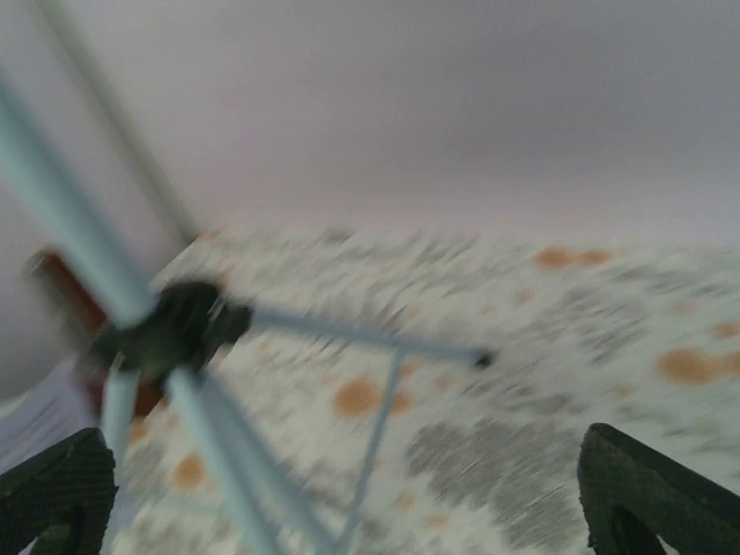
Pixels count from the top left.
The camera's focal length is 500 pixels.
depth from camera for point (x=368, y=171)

Approx. 63.7 cm.

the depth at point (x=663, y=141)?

Approx. 46.1 cm.

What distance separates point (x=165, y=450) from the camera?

Approx. 49.9 cm.

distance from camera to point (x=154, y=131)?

Approx. 78.0 cm.

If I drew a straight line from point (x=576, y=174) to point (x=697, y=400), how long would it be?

Approx. 24.0 cm.

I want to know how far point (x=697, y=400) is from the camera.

Approx. 38.4 cm.

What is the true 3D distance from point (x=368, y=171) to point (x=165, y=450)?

Approx. 40.1 cm.

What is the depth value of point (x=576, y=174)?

Approx. 51.6 cm.

